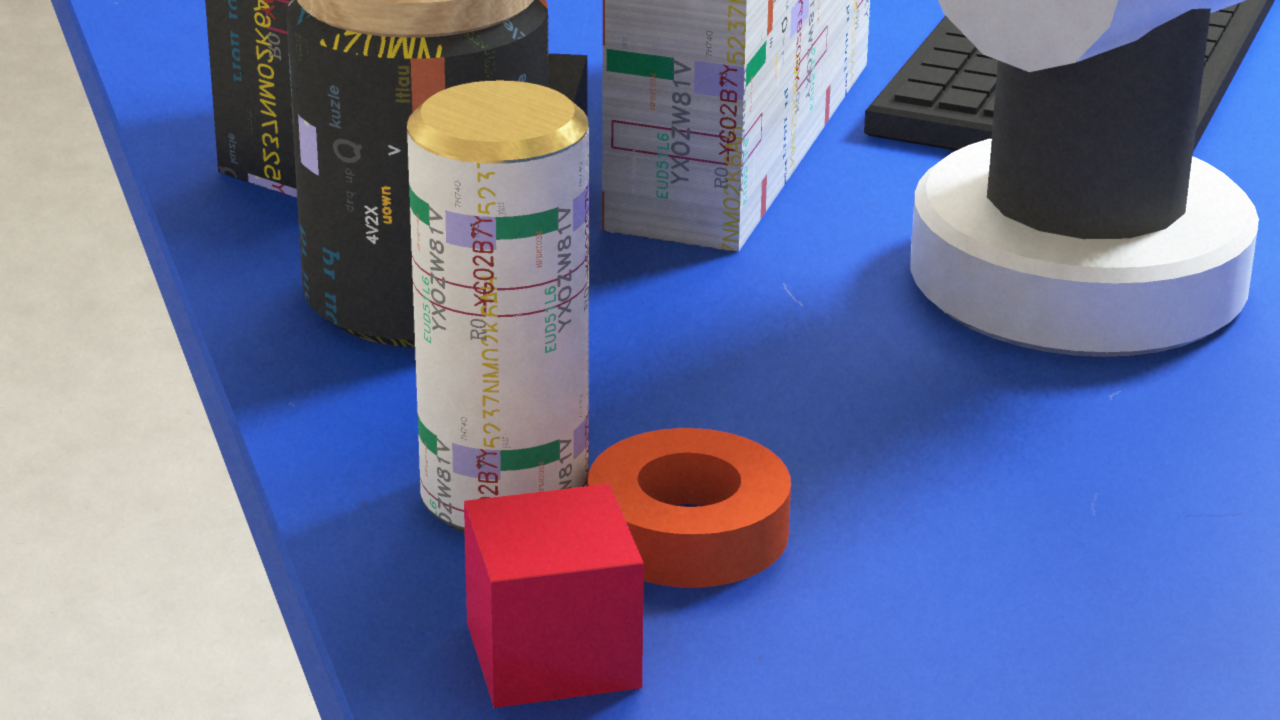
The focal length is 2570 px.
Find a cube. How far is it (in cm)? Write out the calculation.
Position in the image: (554, 595)
Endpoints: (543, 491), (567, 697)
Size in pixels = sqrt((567 - 543)^2 + (697 - 491)^2) = 207 px
True size ≈ 5.9 cm
Distance from the camera = focal length * true size / size in pixels = 2570 * 5.9 / 207 = 73.3 cm
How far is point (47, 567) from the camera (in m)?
2.352
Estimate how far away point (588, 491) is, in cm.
74.0
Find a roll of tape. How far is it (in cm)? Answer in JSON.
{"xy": [711, 480], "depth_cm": 80.9}
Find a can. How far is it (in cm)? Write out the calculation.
Position in the image: (499, 292)
Endpoints: (414, 309), (588, 302)
Size in pixels = sqrt((588 - 414)^2 + (309 - 302)^2) = 174 px
True size ≈ 5.2 cm
Distance from the camera = focal length * true size / size in pixels = 2570 * 5.2 / 174 = 76.8 cm
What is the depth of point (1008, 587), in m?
0.776
